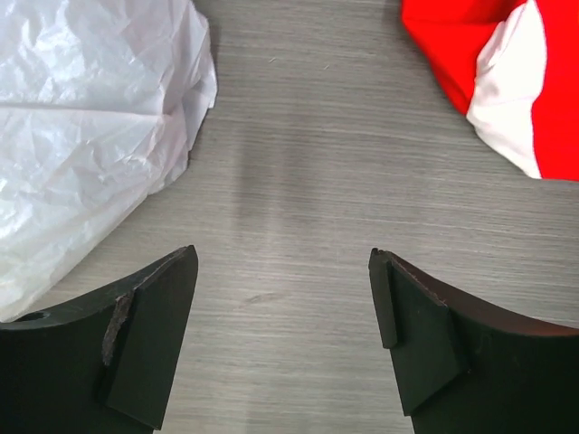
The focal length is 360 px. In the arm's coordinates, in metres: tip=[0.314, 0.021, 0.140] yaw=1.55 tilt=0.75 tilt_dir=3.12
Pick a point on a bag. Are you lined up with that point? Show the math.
Bag: at (91, 118)
Spot straight below the gripper: (287, 218)
Offset right in the image ≈ -0.099 m
Offset up in the image ≈ 0.063 m
Image right, in the arm's axes = (cos(yaw), sin(yaw)) = (cos(1.55), sin(1.55)) = (0.021, 1.000)
Image up, in the arm's axes = (-sin(yaw), cos(yaw)) = (-1.000, 0.021)
Move = offset right · image right + offset up · image up = -0.099 · (0.021, 1.000) + 0.063 · (-1.000, 0.021) = (-0.065, -0.098) m
Target = tip + move = (0.314, 0.021) + (-0.065, -0.098) = (0.249, -0.077) m
Distance to move = √((-0.065)² + (-0.098)²) = 0.118 m
Lined up (within 0.02 m)? 0.118 ≥ 0.02, so no
